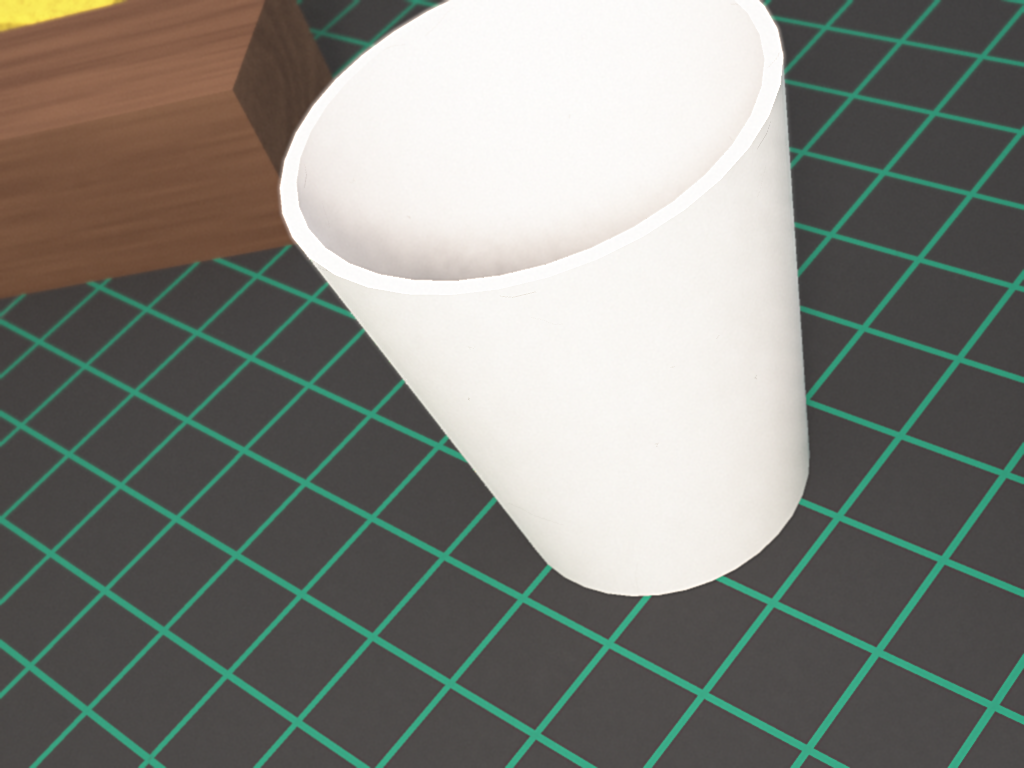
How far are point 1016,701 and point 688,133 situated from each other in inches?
4.71

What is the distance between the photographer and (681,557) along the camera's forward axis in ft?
0.983

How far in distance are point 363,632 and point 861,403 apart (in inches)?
4.47

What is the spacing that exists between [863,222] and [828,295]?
2.4 cm

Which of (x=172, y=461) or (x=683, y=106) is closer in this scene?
(x=683, y=106)

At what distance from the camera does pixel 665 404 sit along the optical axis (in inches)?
10.38

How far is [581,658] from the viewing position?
30.5 cm

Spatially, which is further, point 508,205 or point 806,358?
point 806,358

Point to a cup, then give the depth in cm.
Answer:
(615,341), 24.8 cm

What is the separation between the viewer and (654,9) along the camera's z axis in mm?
289

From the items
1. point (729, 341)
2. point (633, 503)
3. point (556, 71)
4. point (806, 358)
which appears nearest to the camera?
point (729, 341)

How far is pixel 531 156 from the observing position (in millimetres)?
316

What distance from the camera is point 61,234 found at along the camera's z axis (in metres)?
0.435

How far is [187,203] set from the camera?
422mm

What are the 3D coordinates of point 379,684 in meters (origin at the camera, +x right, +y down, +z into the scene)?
(-0.027, 0.060, 0.316)

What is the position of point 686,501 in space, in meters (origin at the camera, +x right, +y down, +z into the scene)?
(0.032, 0.021, 0.286)

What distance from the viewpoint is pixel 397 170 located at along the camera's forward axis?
302mm

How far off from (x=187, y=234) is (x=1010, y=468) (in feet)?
0.757
